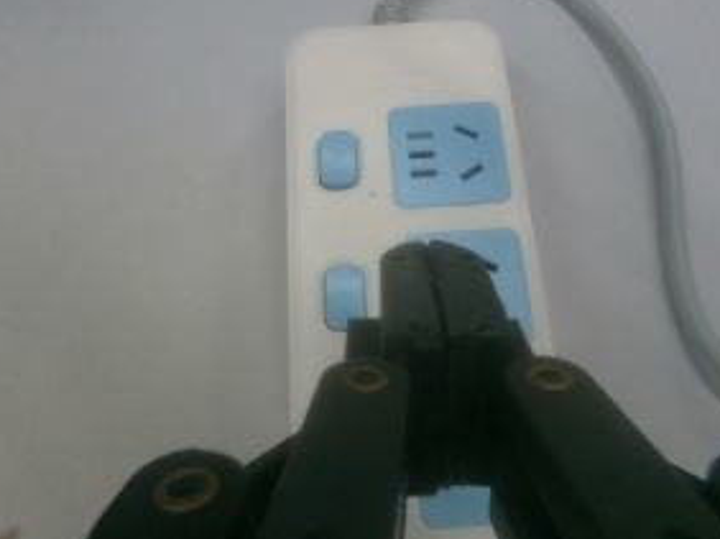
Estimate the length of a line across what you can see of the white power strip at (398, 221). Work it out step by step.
Real size ~ 6.9 cm
Edges: (290, 228), (527, 214)
Apparent size = sqrt((527 - 290)**2 + (228 - 214)**2) = 237 px
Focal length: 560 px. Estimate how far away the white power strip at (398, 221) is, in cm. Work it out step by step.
Depth = focal length * real size / apparent size = 560 * 6.9 / 237 = 16.3 cm
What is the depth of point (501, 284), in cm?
15.3
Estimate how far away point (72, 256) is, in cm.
18.8
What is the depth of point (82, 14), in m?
0.221
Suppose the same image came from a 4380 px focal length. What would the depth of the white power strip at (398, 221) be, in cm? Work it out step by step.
Depth = focal length * real size / apparent size = 4380 * 6.9 / 237 = 127.5 cm
